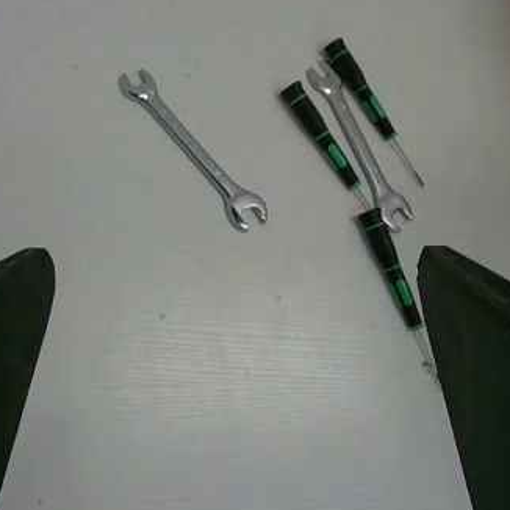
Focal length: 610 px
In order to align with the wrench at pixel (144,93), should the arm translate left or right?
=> left
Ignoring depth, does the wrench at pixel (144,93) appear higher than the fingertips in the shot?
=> yes
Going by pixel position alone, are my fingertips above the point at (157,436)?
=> yes
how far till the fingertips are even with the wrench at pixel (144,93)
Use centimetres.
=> 24.8
